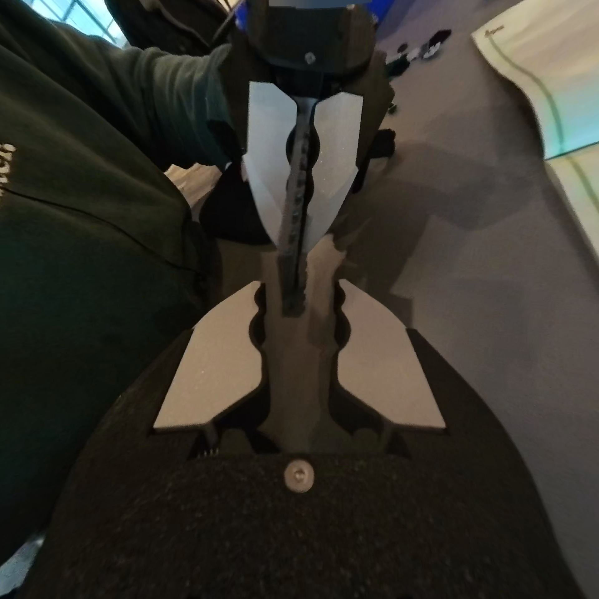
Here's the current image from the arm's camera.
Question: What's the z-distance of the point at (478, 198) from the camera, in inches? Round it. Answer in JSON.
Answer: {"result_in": 7}

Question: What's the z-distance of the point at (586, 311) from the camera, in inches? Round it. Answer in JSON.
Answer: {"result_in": 5}

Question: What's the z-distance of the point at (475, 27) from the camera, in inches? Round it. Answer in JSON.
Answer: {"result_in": 9}

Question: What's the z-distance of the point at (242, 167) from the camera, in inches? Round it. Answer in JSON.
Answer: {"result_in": 13}

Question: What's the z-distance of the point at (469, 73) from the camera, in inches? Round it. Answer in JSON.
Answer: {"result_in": 9}

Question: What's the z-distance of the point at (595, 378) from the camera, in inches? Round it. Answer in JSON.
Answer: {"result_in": 4}

